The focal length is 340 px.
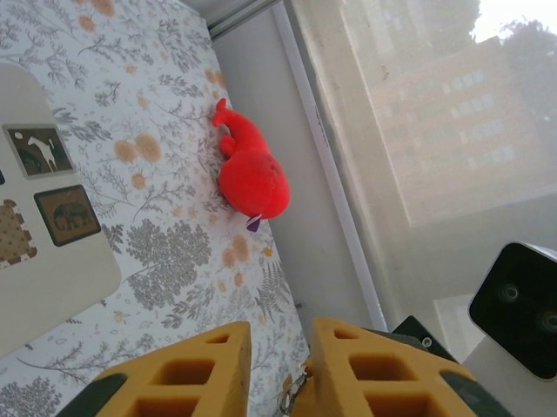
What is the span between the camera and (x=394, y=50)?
66.0 cm

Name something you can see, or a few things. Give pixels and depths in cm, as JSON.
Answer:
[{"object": "red toy", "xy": [251, 178], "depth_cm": 52.9}]

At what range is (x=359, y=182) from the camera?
0.727m

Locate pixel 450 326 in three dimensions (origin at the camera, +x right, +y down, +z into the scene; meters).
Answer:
(0.363, 0.244, 0.703)

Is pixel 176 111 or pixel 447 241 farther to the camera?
pixel 447 241

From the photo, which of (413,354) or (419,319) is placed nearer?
(413,354)

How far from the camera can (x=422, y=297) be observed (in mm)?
713

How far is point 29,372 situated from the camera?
268 millimetres

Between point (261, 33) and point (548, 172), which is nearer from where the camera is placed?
point (548, 172)

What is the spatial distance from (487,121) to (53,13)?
0.688 m

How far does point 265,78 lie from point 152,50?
306 mm

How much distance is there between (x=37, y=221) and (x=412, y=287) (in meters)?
0.682

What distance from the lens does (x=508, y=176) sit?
632 millimetres

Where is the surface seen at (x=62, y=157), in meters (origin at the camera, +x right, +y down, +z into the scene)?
(-0.157, -0.038, 0.251)

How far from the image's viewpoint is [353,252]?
732 mm

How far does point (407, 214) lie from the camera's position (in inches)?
27.63

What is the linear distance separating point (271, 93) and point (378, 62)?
0.768 ft

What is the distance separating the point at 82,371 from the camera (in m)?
0.303
